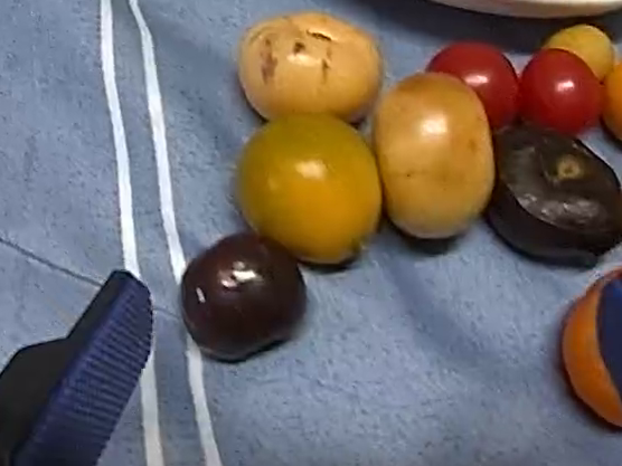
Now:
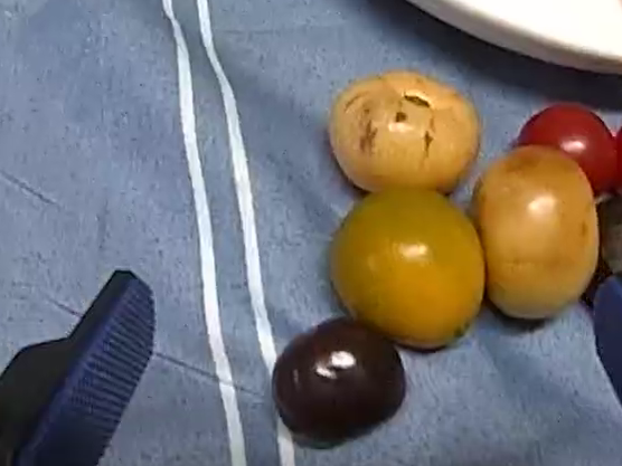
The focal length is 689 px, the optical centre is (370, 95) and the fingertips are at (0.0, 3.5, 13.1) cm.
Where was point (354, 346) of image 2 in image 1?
[256, 261]
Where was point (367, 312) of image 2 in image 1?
[268, 227]
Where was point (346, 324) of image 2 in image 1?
[248, 239]
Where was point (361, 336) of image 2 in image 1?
[263, 252]
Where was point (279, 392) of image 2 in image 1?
[185, 307]
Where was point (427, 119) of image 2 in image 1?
[326, 50]
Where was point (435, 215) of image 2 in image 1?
[331, 135]
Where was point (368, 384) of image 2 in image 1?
[269, 297]
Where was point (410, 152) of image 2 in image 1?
[308, 79]
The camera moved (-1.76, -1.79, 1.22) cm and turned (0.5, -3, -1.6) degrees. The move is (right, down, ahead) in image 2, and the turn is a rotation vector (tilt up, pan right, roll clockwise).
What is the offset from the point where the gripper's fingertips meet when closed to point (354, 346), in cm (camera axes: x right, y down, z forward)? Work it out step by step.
Same point in image 1: (256, 261)
Lens distortion: too large to triangulate
Depth ~ 15.0 cm
Right of the camera ~ -0.3 cm
Down from the camera ~ 5.7 cm
From the fingertips = (right, down, depth) - fingertips = (-0.3, 5.7, 15.0) - (0.0, 3.5, 13.1) = (-0.3, 2.2, 1.9) cm
Is that point where the fingertips would close? no
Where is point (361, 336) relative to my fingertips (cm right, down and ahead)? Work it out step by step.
Same point in image 1: (263, 252)
Lens distortion: too large to triangulate
Depth ~ 15.2 cm
Right of the camera ~ -0.2 cm
Down from the camera ~ 5.6 cm
From the fingertips = (right, down, depth) - fingertips = (-0.2, 5.6, 15.2) - (0.0, 3.5, 13.1) = (-0.2, 2.1, 2.1) cm
Is that point where the fingertips would close? no
